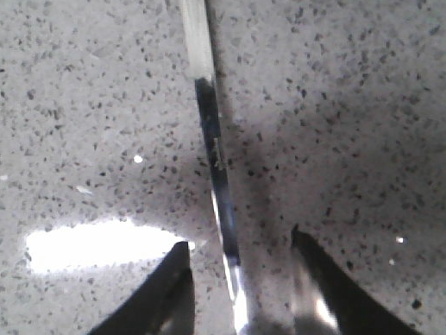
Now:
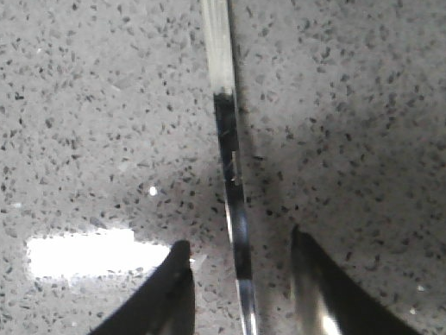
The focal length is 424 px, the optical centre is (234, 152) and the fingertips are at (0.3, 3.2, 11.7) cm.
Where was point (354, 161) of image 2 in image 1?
[331, 120]
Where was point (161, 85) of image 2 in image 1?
[139, 52]
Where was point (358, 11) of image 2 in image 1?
out of view
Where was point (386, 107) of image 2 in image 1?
[360, 64]
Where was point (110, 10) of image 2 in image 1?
out of view
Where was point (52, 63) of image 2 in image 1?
[30, 35]
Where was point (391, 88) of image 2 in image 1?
[363, 45]
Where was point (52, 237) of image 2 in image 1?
[39, 207]
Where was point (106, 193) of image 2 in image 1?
[91, 162]
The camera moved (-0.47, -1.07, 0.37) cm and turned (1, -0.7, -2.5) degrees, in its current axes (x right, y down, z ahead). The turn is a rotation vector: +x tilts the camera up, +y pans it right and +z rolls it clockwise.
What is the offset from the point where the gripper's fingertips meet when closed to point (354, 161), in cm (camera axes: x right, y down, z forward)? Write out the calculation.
In image 1: (331, 120)
Lens distortion: small
Corrected for the turn = (331, 120) rotated by (-1, 0.7, 2.5) degrees = (338, 132)
Shift in y = 132 - 161 = -29 px
Pixels from centre = 132 - 152 = -20 px
Depth = (focal length * move down - pixels from centre * move ahead) / shift = (424 * (-1.07) - (-20) * 0.37) / (-29) = (-453.68 - (-7.4)) / (-29) = -446.28 / (-29) = 15.4 cm
Right of the camera = (x - centre x) * depth / focal length = (354 - 234) * 15.4 / 424 = 4.4 cm
Down from the camera = (y - centre y) * depth / focal length = (161 - 152) * 15.4 / 424 = 0.3 cm
Offset = (right, down, depth) - fingertips = (4.4, 0.3, 15.4) - (0.3, 3.2, 11.7) = (4.1, -2.9, 3.7) cm
Is that point where the fingertips would close? no
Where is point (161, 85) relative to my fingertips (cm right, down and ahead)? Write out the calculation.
In image 1: (139, 52)
Lens distortion: small
Corrected for the turn = (139, 52) rotated by (-1, 0.7, 2.5) degrees = (149, 56)
Shift in y = 56 - 85 = -29 px
Pixels from centre = 56 - 152 = -96 px
Depth = (focal length * move down - pixels from centre * move ahead) / shift = (424 * (-1.07) - (-96) * 0.37) / (-29) = (-453.68 - (-35.52)) / (-29) = -418.16 / (-29) = 14.4 cm
Right of the camera = (x - centre x) * depth / focal length = (161 - 234) * 14.4 / 424 = -2.5 cm
Down from the camera = (y - centre y) * depth / focal length = (85 - 152) * 14.4 / 424 = -2.3 cm
Offset = (right, down, depth) - fingertips = (-2.5, -2.3, 14.4) - (0.3, 3.2, 11.7) = (-2.8, -5.5, 2.7) cm
Is that point where the fingertips would close? no
